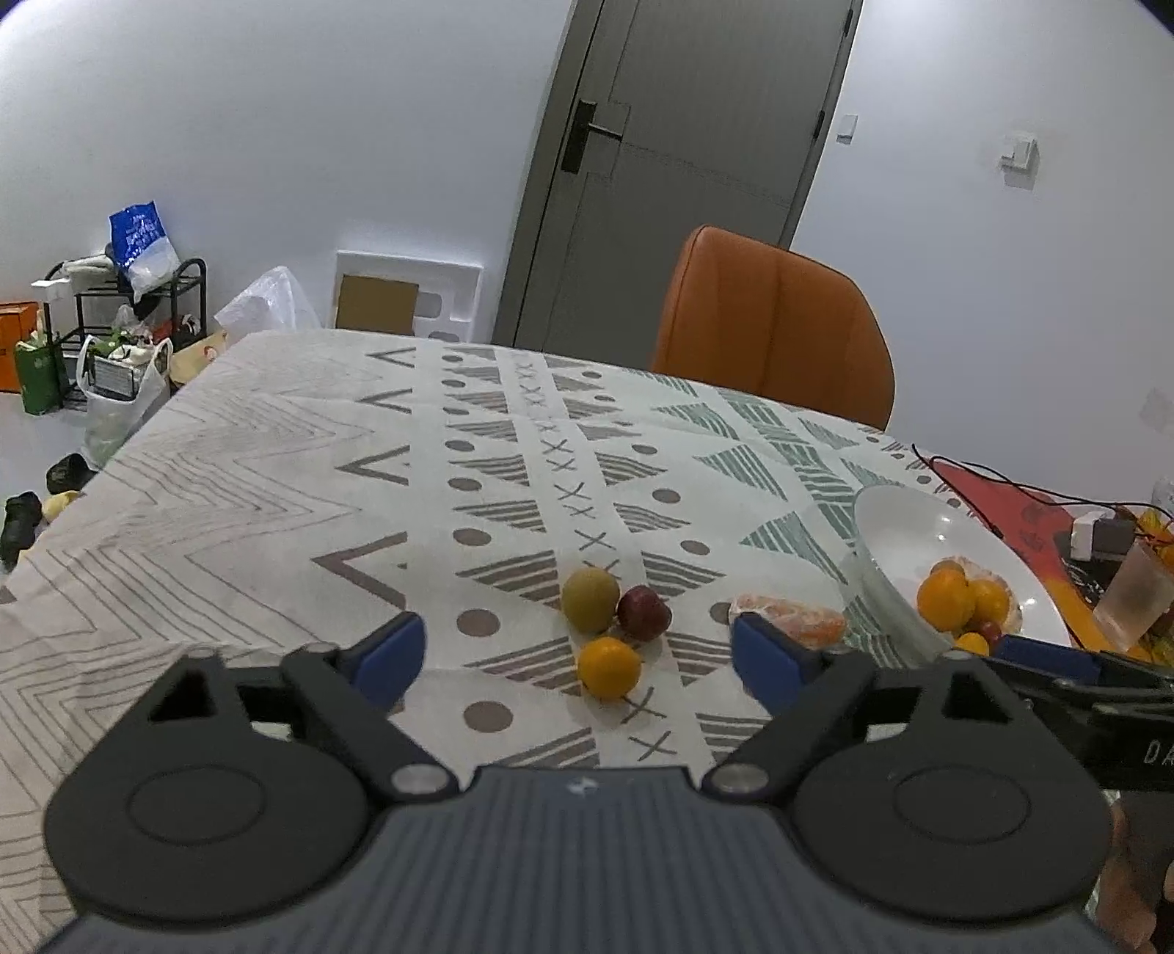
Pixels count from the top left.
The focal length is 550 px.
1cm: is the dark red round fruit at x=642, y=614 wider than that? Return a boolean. true
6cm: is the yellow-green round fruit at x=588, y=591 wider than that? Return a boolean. false
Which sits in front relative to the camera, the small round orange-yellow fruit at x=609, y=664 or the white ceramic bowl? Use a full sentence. Comparing how far the small round orange-yellow fruit at x=609, y=664 and the white ceramic bowl are from the camera, the nearer is the small round orange-yellow fruit.
